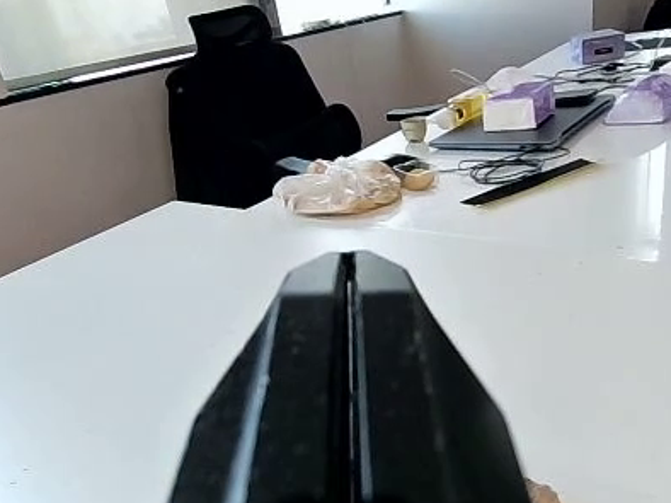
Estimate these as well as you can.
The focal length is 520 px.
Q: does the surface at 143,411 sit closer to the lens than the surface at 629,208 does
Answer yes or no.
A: yes
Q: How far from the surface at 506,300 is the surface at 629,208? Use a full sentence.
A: The vector from the surface at 629,208 to the surface at 506,300 has a length of 236 mm.
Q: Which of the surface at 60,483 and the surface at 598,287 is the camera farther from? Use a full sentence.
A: When the surface at 60,483 and the surface at 598,287 are compared by camera distance, the farther is the surface at 598,287.
